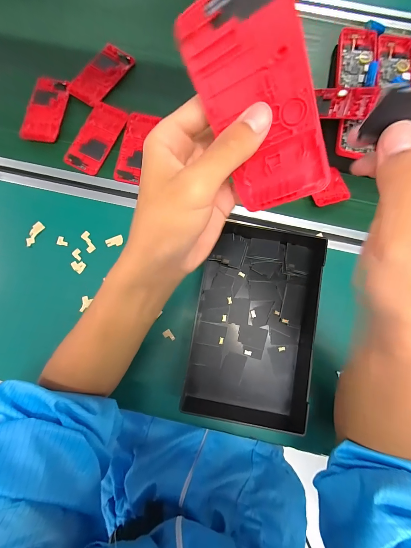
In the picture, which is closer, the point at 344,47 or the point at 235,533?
the point at 235,533

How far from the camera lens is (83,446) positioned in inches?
9.53

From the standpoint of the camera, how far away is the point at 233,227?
1.253 ft

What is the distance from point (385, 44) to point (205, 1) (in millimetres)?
514

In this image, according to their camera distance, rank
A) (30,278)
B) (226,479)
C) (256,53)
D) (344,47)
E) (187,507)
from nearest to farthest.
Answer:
(256,53), (187,507), (226,479), (344,47), (30,278)

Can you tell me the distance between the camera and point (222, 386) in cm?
35.8

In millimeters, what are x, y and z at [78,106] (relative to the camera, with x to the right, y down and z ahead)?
(-229, -303, 453)

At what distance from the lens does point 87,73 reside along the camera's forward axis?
17.31 inches

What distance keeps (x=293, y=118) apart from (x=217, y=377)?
322 millimetres

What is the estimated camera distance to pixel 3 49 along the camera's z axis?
1.658ft

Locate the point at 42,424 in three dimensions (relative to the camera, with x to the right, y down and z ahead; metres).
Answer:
(-0.149, 0.138, 0.229)

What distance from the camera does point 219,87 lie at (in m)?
0.151

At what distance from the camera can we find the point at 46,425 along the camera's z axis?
0.757 ft

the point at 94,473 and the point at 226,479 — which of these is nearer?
the point at 94,473

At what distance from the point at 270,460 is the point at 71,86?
731 mm

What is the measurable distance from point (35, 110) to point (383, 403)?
2.139ft

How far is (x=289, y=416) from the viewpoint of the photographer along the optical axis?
35.4 centimetres

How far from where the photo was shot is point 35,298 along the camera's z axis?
94.9cm

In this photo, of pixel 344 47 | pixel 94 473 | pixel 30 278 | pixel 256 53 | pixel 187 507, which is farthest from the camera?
pixel 30 278

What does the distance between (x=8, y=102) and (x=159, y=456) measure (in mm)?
712

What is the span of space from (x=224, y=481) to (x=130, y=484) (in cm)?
13.8

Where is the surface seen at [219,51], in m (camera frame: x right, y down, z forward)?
(0.008, -0.125, 0.140)
